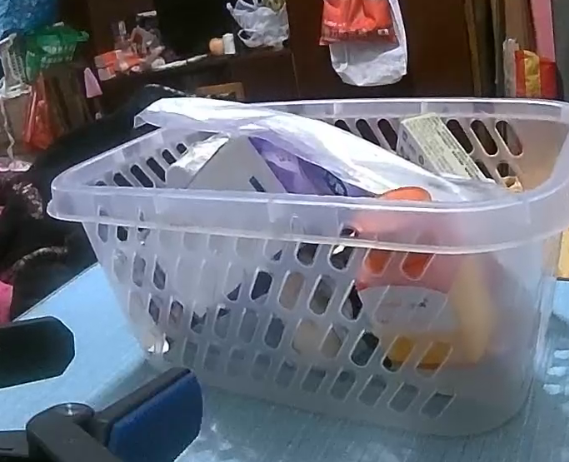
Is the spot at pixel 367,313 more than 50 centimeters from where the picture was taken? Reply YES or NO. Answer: NO
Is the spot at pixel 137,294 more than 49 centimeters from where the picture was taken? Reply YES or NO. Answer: NO
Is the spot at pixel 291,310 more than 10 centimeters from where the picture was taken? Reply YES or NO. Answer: YES
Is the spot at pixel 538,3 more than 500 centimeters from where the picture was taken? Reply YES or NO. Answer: NO
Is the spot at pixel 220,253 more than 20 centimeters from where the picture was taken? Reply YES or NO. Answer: YES
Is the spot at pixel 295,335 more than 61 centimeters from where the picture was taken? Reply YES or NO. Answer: NO
